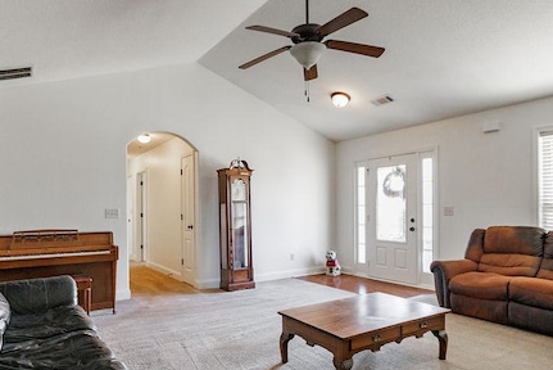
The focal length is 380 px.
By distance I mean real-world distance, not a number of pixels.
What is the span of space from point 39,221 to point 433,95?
5048 millimetres

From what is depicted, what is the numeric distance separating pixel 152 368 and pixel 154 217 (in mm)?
5290

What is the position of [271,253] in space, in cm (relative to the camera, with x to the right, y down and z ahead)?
(-10, 114, 623)

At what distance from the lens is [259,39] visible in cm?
457

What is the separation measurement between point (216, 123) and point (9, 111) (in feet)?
8.67

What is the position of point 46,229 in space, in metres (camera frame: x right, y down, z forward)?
(-2.73, 0.53, 4.33)

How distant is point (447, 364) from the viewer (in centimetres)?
284

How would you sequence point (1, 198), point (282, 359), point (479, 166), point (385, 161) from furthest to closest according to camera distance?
point (385, 161) → point (479, 166) → point (1, 198) → point (282, 359)

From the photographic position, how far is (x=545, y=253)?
4245mm

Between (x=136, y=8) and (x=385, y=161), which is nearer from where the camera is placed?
(x=136, y=8)

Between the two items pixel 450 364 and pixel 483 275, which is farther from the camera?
pixel 483 275

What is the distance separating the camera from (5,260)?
3.63m

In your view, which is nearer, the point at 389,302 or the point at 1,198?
the point at 389,302

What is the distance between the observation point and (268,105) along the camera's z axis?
20.8 ft

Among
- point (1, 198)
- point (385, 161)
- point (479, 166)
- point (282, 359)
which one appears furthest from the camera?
point (385, 161)

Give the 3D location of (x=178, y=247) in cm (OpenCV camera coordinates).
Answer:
(-168, 107, 638)

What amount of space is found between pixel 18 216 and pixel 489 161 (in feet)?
19.0

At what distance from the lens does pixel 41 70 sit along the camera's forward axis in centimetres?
398

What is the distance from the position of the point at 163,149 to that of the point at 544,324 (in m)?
6.17

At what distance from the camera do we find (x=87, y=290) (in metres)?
3.72

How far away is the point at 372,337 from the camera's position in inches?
96.9

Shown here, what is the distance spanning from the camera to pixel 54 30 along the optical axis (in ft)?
10.2

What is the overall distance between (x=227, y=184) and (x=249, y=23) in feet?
6.96
